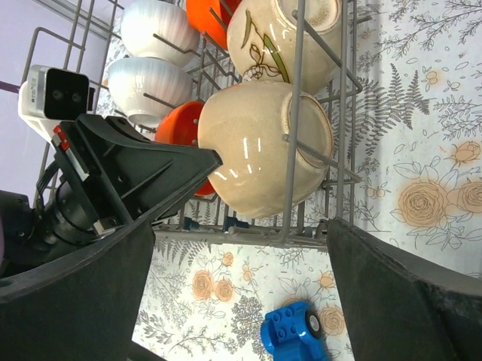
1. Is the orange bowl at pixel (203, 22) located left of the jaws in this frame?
Yep
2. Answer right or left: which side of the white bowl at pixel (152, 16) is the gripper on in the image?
right
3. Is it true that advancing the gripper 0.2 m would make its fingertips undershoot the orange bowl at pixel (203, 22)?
Yep
